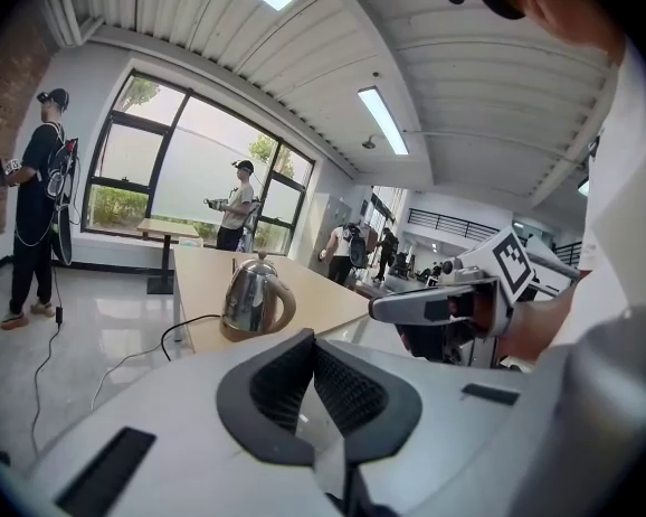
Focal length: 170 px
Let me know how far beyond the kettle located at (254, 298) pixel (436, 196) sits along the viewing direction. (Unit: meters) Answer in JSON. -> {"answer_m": 5.12}
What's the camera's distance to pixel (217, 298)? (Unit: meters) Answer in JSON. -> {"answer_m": 0.53}
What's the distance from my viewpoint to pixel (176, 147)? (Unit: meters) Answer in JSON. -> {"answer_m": 1.54}
